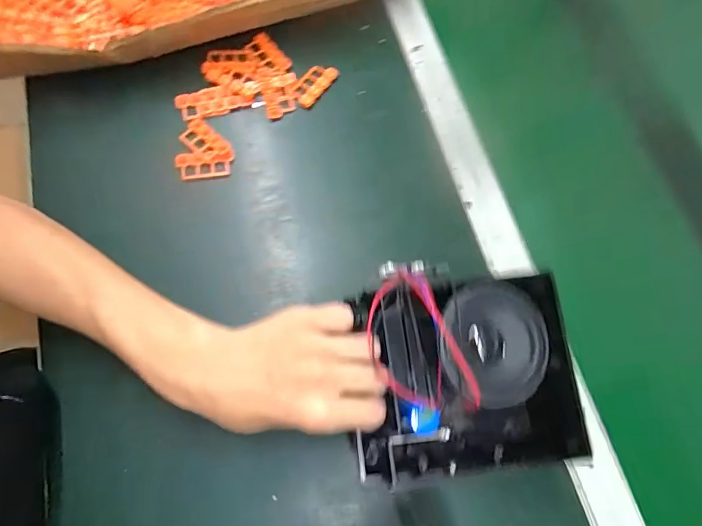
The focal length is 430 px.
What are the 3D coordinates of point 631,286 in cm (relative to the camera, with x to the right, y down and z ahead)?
(49.0, 4.3, 77.7)

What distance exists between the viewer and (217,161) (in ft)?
1.376

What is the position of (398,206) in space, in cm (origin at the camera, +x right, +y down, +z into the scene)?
(4.5, -5.3, 41.9)

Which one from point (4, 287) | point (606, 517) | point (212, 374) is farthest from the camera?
point (606, 517)

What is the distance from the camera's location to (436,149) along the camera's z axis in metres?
0.439

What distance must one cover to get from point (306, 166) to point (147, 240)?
164 millimetres

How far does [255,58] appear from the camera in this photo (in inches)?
18.17

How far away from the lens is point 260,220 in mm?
404

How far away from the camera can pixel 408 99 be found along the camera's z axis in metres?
0.460

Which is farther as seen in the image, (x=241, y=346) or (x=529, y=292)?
(x=529, y=292)

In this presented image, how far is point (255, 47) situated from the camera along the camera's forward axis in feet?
1.532

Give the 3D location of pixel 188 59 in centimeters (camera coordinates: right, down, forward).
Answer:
(-17.0, -21.3, 45.4)

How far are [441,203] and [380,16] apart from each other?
0.791ft

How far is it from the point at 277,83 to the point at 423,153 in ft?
0.549

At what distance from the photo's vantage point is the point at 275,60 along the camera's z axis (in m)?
0.462

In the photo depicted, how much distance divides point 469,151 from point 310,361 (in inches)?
11.63

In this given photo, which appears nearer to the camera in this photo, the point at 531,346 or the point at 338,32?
the point at 531,346

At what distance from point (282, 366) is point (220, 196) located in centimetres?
21.9

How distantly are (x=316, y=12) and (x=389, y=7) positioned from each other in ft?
0.272

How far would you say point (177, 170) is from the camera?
413 mm

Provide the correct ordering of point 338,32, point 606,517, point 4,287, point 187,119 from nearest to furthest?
point 4,287 < point 606,517 < point 187,119 < point 338,32

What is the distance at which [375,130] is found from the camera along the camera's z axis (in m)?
0.450

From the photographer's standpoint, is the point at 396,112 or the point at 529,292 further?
the point at 396,112
